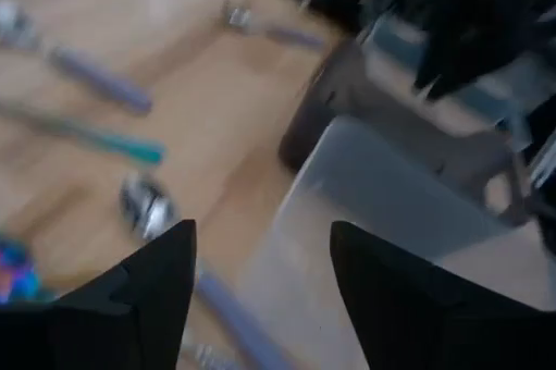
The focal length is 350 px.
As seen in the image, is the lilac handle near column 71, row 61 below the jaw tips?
No.
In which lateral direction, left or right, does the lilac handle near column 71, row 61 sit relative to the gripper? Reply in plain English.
From the hand's current position, the lilac handle near column 71, row 61 is to the left.
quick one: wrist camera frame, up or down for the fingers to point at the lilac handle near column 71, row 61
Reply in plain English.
Judging by the wrist camera, the tool tip reaches alignment with the lilac handle near column 71, row 61 by moving up.
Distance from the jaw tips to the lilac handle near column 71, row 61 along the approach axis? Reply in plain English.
Along the tool axis, the lilac handle near column 71, row 61 sits beyond the tool tip by 0.216 metres.
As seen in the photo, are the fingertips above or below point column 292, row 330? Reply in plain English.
The fingertips appear above point column 292, row 330 in the photo.
